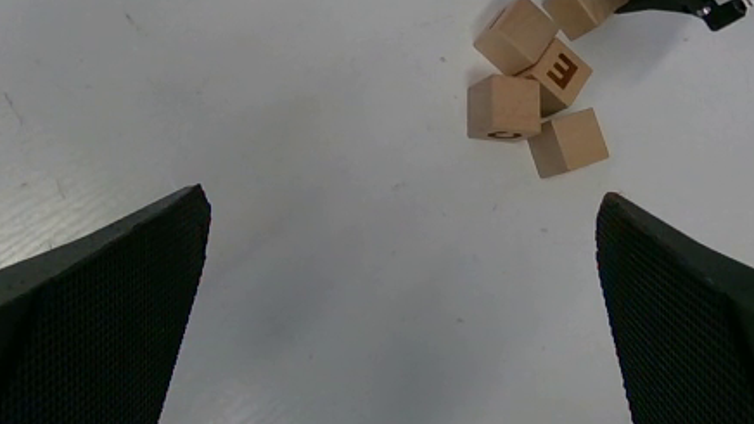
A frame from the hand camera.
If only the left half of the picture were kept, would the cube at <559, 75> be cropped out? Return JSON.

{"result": "yes"}

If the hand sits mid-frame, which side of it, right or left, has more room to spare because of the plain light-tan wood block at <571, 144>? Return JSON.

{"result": "left"}

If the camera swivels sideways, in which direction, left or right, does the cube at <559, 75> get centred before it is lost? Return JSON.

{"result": "right"}

